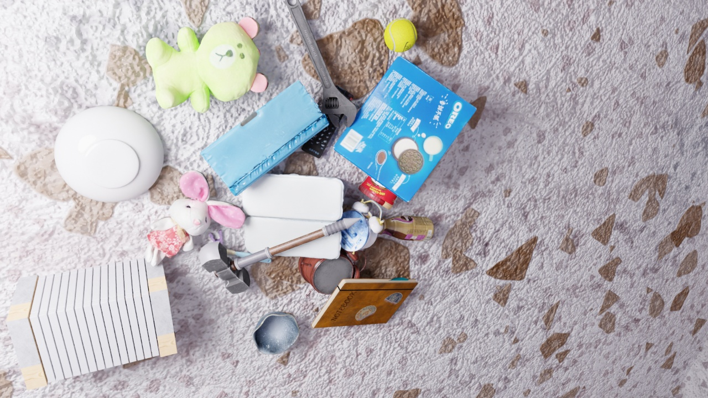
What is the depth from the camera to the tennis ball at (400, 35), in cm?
102.1
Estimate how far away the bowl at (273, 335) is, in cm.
117.1
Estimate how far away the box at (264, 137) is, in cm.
96.8
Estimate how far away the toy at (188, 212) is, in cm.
97.6
